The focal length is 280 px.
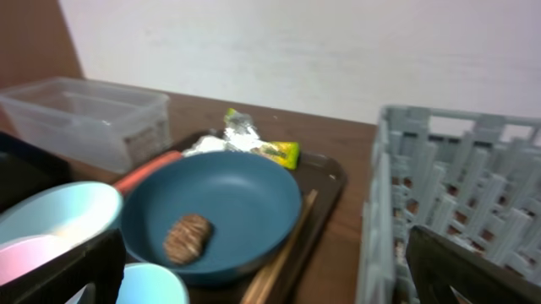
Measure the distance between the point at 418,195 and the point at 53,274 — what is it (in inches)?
15.10

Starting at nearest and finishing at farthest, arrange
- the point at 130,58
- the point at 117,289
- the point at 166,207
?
the point at 117,289 < the point at 166,207 < the point at 130,58

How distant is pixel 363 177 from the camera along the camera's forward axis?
428 mm

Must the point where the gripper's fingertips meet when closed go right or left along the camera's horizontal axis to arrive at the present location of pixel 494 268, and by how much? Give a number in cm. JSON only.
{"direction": "right", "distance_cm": 5.3}

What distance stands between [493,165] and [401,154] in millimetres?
124

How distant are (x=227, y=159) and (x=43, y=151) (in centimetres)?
29.1

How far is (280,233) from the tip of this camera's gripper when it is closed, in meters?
0.218

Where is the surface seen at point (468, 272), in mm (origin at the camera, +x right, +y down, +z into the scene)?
(48, 29, 65)

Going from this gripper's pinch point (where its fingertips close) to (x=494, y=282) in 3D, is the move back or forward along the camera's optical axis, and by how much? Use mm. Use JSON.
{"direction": "back", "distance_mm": 35}

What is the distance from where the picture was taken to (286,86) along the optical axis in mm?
639

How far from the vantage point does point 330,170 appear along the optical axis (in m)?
0.439

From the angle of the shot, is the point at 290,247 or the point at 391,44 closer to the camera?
the point at 290,247

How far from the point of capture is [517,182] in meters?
0.355

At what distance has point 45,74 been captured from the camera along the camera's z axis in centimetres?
84.5

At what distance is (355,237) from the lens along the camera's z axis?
0.324 m

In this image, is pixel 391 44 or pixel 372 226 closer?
pixel 372 226

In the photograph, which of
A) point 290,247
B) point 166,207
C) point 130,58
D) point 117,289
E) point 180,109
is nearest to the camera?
point 117,289

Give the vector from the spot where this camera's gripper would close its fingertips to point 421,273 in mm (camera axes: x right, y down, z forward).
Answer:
(48, 3, -11)

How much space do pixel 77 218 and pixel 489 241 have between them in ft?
1.547

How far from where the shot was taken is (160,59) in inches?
30.13

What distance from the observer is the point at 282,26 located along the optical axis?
1.909 feet

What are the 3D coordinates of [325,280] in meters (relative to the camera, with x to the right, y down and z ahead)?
(0.058, 0.132, 0.276)

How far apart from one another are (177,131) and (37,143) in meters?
0.256

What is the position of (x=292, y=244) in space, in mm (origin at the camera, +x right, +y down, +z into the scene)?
(27, 106, 308)

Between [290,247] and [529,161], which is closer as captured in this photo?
[290,247]

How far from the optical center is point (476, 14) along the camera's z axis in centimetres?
44.4

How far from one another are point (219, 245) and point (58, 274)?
257 millimetres
